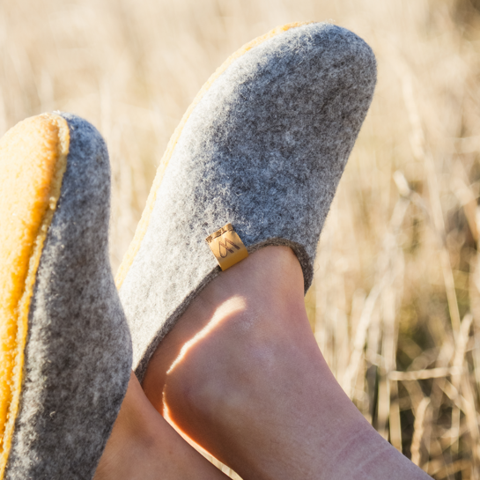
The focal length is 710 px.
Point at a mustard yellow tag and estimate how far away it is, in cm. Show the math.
Position in the image: (226, 247)
Opposite edges: (218, 230), (234, 263)
Apparent span = sqrt((234 - 218)^2 + (263 - 230)^2) = 37 px
Physical span: about 2.0 cm
Depth = focal length * physical span / apparent span = 710 * 2.0 / 37 = 38.4 cm
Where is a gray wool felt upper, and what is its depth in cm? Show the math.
Position in the image: (252, 169)
Opposite edges: (136, 372), (350, 32)
Apparent span = sqrt((350 - 136)^2 + (372 - 32)^2) = 402 px
Physical span: about 23.3 cm
Depth = focal length * physical span / apparent span = 710 * 23.3 / 402 = 41.2 cm
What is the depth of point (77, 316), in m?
0.307
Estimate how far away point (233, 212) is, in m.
0.401
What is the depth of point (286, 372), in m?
0.368
